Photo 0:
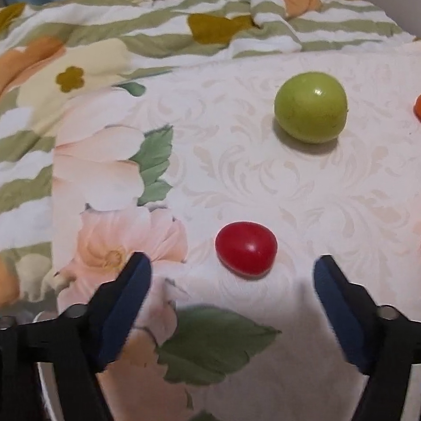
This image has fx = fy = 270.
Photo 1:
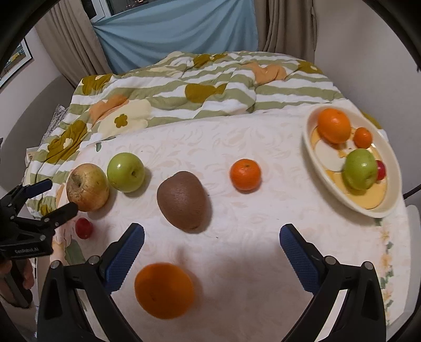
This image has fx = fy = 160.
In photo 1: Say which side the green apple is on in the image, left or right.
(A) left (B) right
(A)
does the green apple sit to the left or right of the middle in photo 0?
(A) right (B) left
(A)
